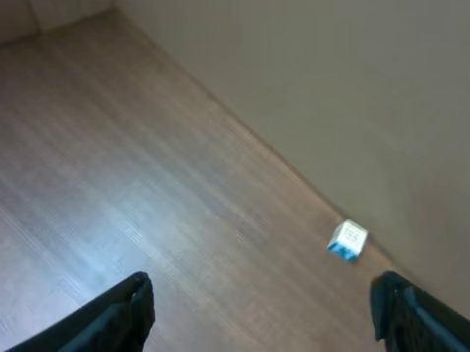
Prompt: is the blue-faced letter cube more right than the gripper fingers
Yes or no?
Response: Yes

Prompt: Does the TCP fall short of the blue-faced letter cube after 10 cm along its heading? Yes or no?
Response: Yes

